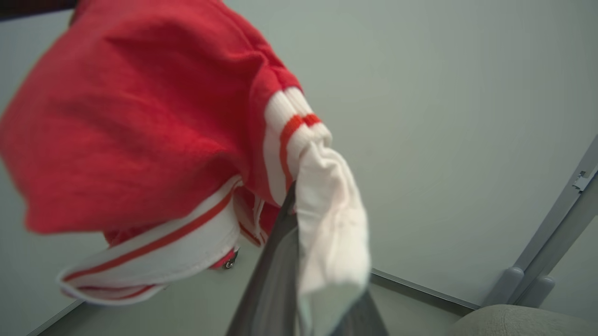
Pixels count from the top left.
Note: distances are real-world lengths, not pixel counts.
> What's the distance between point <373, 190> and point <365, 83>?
Point <373, 190> and point <365, 83> sit about 27.2cm from each other.
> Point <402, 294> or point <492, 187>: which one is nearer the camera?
Of point <402, 294> and point <492, 187>, the one in front from the camera's view is point <492, 187>.
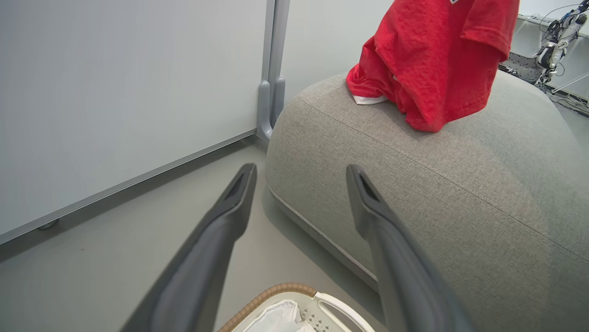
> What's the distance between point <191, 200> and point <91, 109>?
Point <191, 200> and point <91, 109> sit about 29.1cm from each other.
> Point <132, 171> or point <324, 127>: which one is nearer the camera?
Of point <132, 171> and point <324, 127>, the one in front from the camera's view is point <324, 127>.
